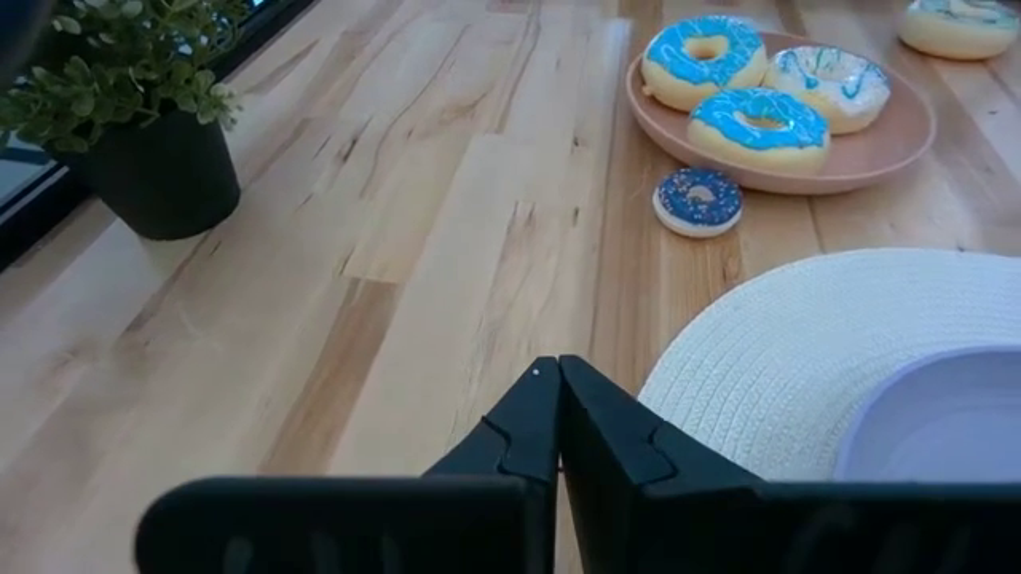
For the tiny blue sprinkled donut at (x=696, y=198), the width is 48 millimetres.
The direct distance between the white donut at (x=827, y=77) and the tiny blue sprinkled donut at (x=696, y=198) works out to 159 millimetres.
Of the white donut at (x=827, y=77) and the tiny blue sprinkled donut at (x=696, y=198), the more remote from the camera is the white donut.
